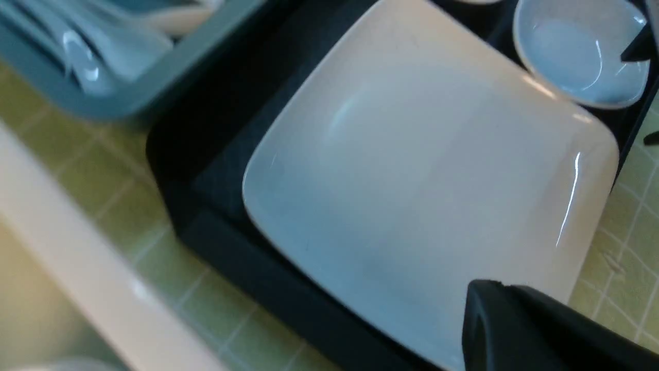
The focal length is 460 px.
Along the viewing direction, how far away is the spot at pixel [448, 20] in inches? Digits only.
15.2
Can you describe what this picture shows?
A large white plate and small round dishes sit in a black tray on a tiled surface, next to a grey-blue container holding white spoons.
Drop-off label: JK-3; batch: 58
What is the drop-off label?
JK-3
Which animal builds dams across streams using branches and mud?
The beaver
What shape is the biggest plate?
A rectangle with rounded corners
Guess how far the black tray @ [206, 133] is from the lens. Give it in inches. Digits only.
13.2
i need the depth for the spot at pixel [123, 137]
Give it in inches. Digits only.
12.7
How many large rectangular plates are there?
There is one large rectangular plate.
